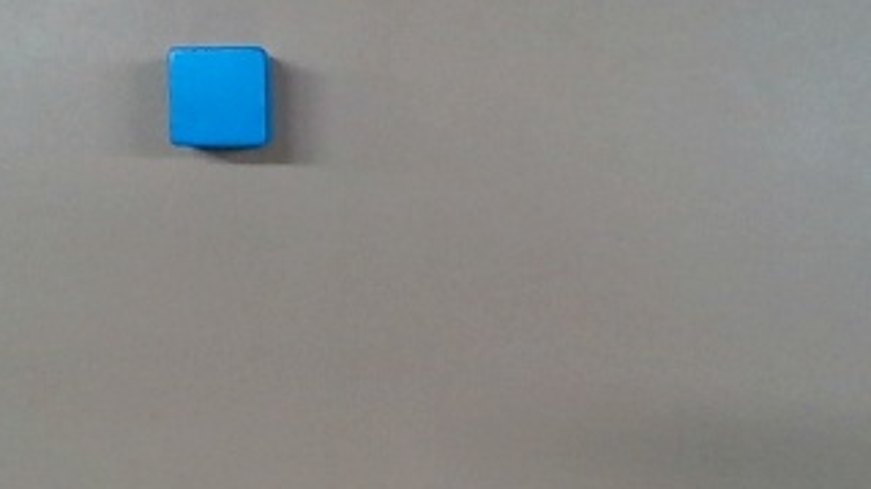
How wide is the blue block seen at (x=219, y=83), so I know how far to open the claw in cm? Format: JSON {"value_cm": 5.0}
